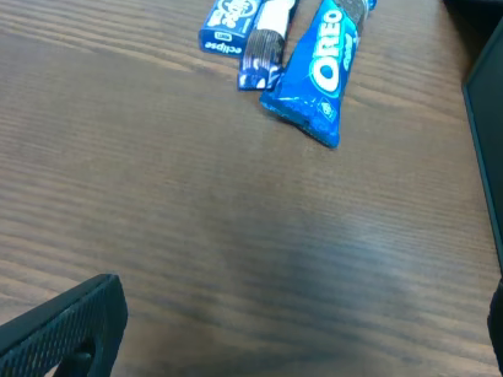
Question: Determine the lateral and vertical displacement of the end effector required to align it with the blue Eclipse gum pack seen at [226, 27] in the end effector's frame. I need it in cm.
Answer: left by 6.1 centimeters; up by 2.6 centimeters

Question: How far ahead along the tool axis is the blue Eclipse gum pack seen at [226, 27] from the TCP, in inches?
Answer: 9.9 inches

